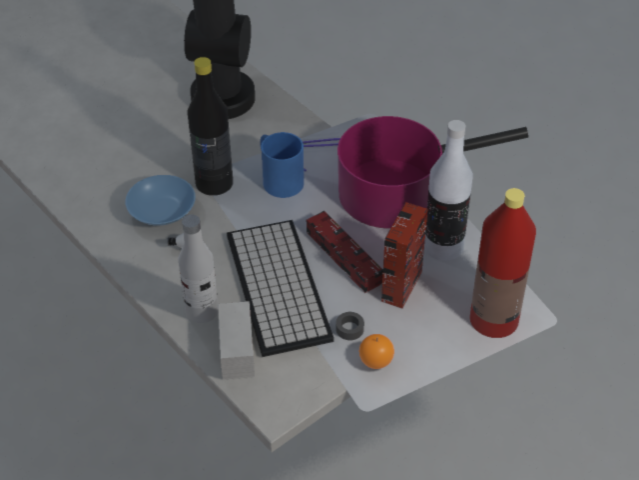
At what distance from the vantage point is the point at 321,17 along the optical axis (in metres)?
4.040

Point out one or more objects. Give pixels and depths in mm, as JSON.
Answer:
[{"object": "box", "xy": [403, 255], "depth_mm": 1969}, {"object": "bowl", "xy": [160, 199], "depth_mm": 2261}]

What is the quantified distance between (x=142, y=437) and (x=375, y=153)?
1011 mm

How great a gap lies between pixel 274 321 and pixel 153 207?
387 mm

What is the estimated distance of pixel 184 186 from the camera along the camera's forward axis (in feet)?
7.406

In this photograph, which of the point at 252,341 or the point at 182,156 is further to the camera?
the point at 182,156

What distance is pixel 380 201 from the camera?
2.155 m

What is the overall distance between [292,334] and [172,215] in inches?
15.29

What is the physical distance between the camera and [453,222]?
81.76 inches

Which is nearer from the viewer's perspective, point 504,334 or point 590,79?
point 504,334

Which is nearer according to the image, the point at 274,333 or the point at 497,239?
the point at 497,239

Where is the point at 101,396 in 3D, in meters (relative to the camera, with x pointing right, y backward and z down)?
(-0.558, -2.931, 0.400)

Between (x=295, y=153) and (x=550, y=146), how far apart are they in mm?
1511

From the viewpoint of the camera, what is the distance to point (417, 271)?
82.42 inches

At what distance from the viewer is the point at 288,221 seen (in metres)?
2.204

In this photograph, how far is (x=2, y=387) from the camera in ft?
9.683

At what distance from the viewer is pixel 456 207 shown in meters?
2.050

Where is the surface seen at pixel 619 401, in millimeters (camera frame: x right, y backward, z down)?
(762, -2912, 410)
